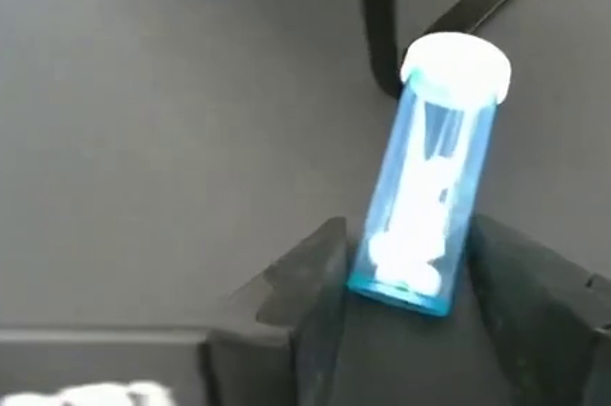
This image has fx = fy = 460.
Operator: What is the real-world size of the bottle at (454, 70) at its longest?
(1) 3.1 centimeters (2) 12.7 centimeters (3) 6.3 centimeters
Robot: 3
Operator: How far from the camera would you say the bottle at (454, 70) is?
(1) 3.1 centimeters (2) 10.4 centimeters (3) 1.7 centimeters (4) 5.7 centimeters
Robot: 2
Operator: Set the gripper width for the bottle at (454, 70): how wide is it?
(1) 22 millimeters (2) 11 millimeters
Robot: 1
